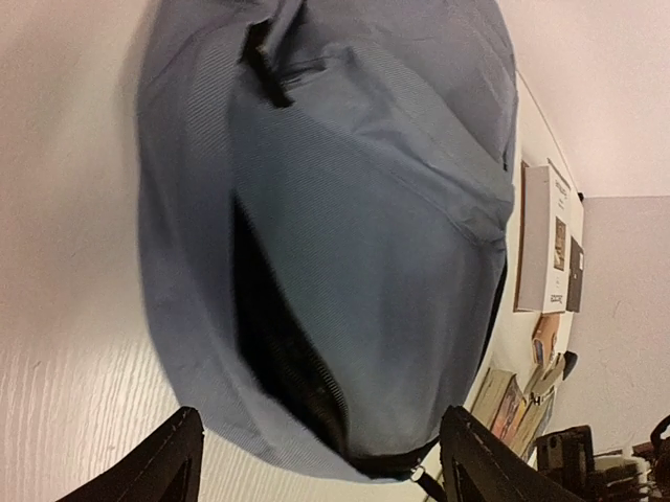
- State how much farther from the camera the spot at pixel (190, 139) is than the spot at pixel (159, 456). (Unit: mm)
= 70
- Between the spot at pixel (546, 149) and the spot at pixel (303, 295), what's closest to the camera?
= spot at pixel (303, 295)
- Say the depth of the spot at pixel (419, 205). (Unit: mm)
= 253
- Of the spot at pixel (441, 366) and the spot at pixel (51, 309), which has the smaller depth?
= spot at pixel (51, 309)
